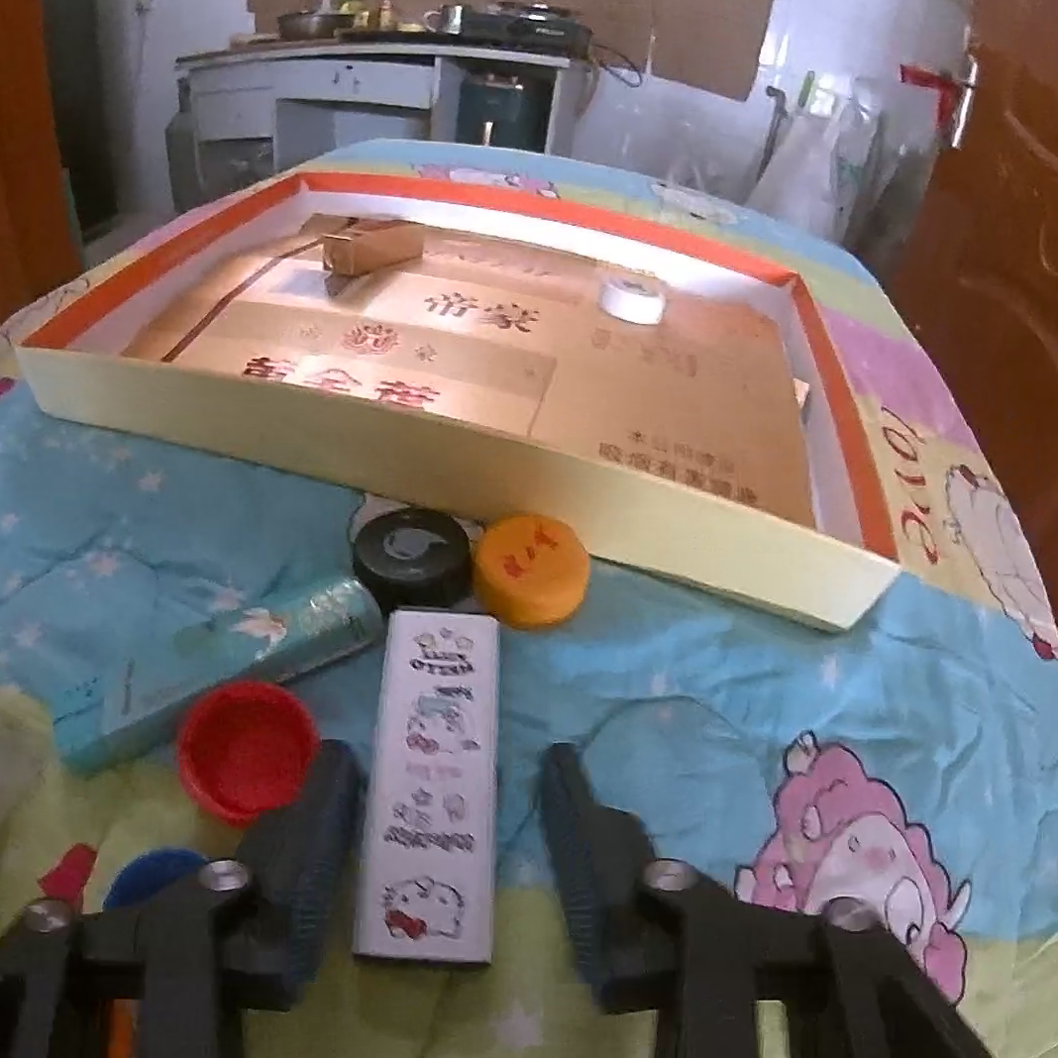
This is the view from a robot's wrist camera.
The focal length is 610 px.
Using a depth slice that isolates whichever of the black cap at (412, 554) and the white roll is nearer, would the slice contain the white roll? no
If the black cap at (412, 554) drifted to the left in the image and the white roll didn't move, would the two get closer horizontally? no
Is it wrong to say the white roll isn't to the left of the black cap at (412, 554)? no
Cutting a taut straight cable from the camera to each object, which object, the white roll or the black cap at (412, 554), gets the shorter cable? the black cap
